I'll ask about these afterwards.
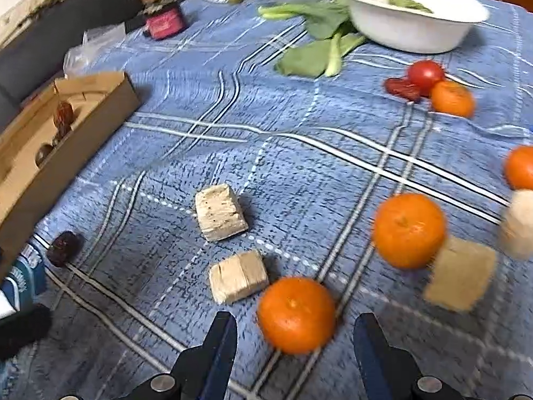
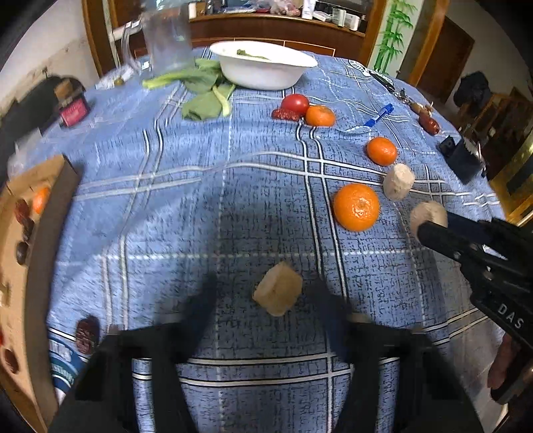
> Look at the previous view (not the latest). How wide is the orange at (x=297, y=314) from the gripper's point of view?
34 mm
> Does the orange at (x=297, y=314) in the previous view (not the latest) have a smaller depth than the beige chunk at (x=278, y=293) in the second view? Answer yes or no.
no
